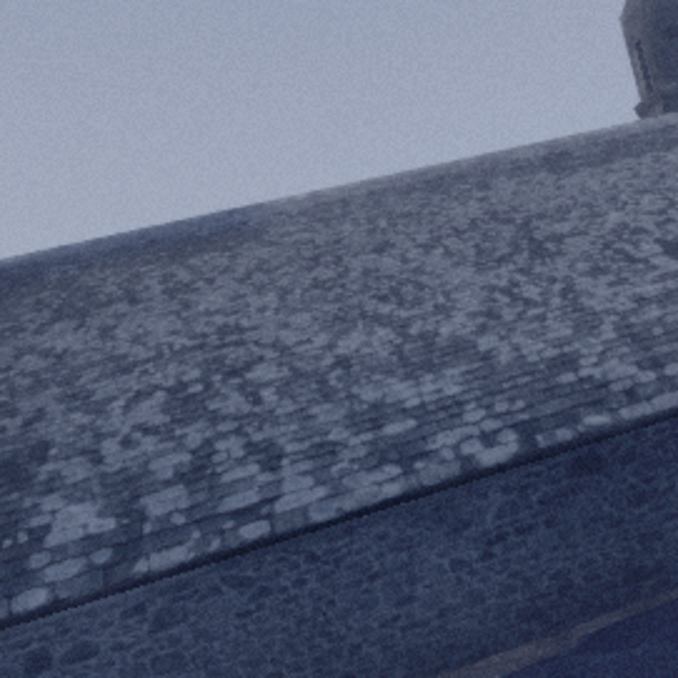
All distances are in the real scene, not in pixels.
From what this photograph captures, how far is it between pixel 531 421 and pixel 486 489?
1.35 m

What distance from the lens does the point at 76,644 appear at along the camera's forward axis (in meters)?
11.6

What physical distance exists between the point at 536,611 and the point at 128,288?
10136 millimetres

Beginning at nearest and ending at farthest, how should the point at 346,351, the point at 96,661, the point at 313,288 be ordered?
the point at 96,661 → the point at 346,351 → the point at 313,288

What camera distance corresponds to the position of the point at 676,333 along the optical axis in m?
13.4

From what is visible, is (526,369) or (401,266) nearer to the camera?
(526,369)

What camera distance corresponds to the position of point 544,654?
36.4 ft

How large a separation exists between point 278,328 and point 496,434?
483 cm

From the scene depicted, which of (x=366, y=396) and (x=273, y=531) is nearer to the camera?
(x=273, y=531)

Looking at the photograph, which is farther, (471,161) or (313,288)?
(471,161)

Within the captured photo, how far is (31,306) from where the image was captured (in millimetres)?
17012

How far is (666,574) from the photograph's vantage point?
12.0 meters

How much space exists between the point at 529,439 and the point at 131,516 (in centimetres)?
607

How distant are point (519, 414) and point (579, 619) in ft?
11.2

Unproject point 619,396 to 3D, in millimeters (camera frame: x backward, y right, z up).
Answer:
(-12481, 4610, -939)

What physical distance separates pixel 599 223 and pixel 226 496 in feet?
31.3

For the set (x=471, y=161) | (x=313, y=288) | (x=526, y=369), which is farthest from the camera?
(x=471, y=161)

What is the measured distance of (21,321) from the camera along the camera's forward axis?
1665 cm

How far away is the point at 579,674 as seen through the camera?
9997 mm

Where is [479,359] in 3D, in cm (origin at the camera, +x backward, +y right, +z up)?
(-1374, 249, -37)

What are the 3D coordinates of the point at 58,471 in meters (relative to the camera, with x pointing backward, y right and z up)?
(-13.40, -4.21, -2.15)

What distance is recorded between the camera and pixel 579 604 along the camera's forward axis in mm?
11876

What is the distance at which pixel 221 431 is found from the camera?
13.5 meters
